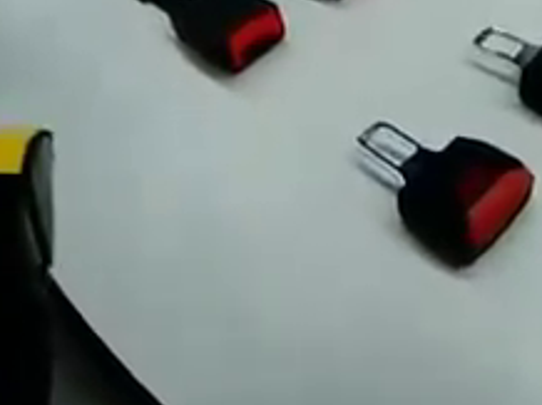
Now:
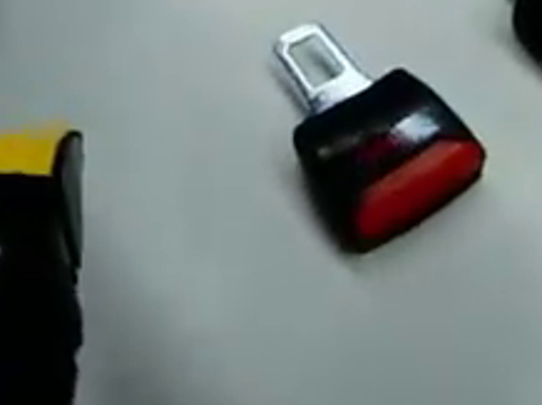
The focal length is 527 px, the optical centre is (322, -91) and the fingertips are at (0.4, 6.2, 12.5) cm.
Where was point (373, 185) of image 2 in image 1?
[471, 210]
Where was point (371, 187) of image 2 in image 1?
[470, 211]
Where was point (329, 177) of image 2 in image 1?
[429, 219]
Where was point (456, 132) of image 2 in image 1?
[514, 166]
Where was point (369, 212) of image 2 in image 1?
[473, 226]
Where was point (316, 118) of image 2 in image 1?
[413, 176]
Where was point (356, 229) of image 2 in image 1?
[466, 242]
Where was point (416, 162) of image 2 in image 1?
[494, 190]
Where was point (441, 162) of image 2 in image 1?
[509, 188]
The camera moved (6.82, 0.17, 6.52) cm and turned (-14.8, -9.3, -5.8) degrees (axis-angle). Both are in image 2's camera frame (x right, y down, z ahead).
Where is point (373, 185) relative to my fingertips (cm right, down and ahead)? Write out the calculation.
Match in image 1: (471, 210)
Lens distortion: too large to triangulate
Depth ≈ 13.6 cm
Right of the camera ≈ 1.5 cm
Down from the camera ≈ 7.9 cm
Offset = (right, down, depth) − fingertips = (1.5, 7.9, 13.6) − (0.4, 6.2, 12.5) = (1.1, 1.7, 1.1) cm
Would closing now pinch that exact spot? maybe
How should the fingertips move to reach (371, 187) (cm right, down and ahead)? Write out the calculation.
Match in image 1: (470, 211)
Lens distortion: too large to triangulate
Depth ≈ 13.6 cm
Right of the camera ≈ 1.4 cm
Down from the camera ≈ 8.0 cm
Offset = (right, down, depth) − fingertips = (1.4, 8.0, 13.6) − (0.4, 6.2, 12.5) = (1.0, 1.8, 1.1) cm
Would closing now pinch that exact spot? no
